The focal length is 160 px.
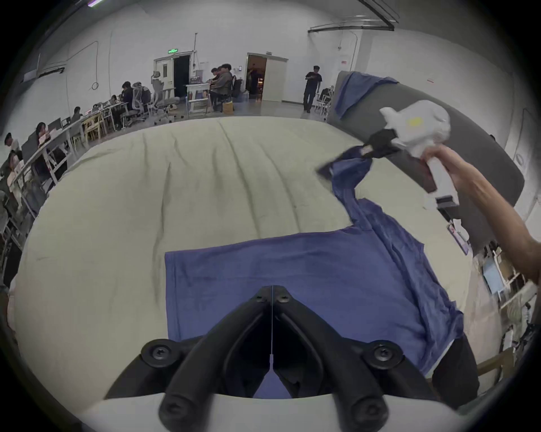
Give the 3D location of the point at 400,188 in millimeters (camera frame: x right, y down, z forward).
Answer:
(560, -120, 542)

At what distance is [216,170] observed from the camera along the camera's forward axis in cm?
43.0

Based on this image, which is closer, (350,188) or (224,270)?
(224,270)

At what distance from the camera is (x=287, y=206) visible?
361mm

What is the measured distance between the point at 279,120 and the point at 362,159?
82.1cm

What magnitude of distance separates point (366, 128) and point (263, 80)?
21.896 ft

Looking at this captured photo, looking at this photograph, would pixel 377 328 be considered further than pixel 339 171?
No

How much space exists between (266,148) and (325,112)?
19.659ft

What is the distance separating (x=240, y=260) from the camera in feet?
0.835

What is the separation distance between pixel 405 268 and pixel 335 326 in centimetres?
21.1

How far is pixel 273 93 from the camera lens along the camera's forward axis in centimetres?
556.6

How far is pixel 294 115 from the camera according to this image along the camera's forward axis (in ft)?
12.979

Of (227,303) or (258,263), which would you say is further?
(258,263)

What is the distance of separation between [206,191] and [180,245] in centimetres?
15.4

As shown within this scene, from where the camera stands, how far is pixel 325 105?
4816 mm

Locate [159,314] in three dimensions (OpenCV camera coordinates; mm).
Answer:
(-163, 143, 170)

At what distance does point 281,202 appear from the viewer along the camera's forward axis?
0.368 metres

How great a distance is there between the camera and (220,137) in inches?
24.22

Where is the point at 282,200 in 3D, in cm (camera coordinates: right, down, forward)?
(2.7, -3.8, 37.2)

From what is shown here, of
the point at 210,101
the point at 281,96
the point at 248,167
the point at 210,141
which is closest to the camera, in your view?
the point at 248,167

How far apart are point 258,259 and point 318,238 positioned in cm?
12.5

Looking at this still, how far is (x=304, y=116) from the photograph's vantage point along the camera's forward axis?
13.322 feet

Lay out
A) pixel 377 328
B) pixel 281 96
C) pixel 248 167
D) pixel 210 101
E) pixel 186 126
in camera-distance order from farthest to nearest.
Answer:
pixel 281 96
pixel 210 101
pixel 186 126
pixel 248 167
pixel 377 328
